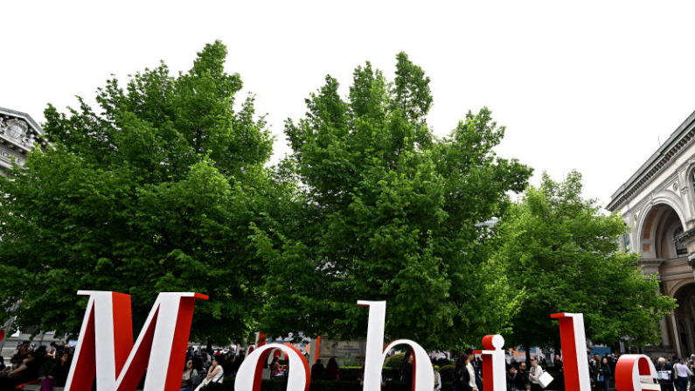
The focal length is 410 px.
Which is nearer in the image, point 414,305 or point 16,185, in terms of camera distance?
point 414,305

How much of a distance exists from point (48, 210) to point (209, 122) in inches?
230

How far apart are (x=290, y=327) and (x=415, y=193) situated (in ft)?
18.1

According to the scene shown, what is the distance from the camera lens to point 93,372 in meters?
6.24

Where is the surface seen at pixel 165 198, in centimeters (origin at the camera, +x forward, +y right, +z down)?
(1250, -559, 11)

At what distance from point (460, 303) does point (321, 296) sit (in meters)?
4.17

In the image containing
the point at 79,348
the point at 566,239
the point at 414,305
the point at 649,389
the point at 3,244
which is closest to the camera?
the point at 79,348

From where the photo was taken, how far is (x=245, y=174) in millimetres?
16125

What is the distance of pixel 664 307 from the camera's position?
23297 mm

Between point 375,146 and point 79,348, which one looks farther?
point 375,146

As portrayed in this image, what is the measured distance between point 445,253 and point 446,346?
2837mm

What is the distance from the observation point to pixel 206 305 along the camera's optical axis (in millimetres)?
12492

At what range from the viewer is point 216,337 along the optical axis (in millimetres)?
13852

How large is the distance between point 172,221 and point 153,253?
147cm

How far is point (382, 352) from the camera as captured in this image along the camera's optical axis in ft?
22.8

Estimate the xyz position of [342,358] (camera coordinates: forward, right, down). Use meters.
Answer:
(22.03, -0.28, 8.82)

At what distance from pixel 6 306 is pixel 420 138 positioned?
14843mm

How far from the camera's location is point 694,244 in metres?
28.2

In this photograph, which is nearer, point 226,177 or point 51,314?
point 51,314

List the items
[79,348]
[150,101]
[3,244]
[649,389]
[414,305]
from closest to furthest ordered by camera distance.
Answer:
[79,348] → [649,389] → [414,305] → [3,244] → [150,101]

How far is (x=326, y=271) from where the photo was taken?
12.8 m

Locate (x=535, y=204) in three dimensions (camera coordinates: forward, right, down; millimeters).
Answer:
(25172, 11644, 542)

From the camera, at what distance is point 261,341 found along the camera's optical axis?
16969 mm
